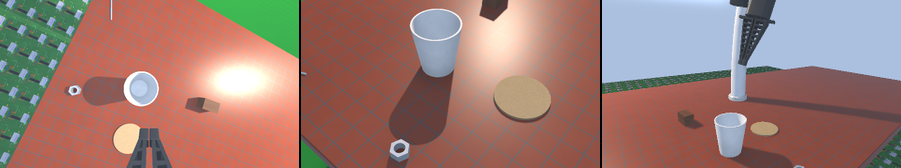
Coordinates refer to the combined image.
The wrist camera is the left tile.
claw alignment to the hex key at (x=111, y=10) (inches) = left by 4.6, then up by 8.1
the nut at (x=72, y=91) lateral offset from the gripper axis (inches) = left by 8.7
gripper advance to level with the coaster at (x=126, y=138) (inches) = 6.6
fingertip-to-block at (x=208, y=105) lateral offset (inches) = right by 7.3
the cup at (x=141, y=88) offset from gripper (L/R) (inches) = left by 1.0
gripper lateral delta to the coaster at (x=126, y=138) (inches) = left by 2.7
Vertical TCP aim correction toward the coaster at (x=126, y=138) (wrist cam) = down
